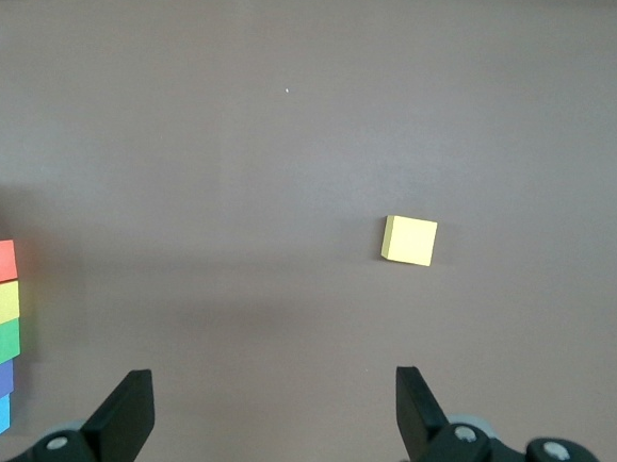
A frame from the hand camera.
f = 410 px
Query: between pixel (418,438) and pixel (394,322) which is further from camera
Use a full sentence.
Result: Comparing pixel (394,322) and pixel (418,438), the more distant object is pixel (394,322).
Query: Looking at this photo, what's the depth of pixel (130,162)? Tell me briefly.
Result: The z-distance from the camera to pixel (130,162) is 63.9 cm.
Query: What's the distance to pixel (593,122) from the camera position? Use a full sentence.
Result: Relative to the camera, pixel (593,122) sits at a depth of 62.0 cm.
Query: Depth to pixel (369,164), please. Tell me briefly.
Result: The picture puts pixel (369,164) at a depth of 63.2 cm.
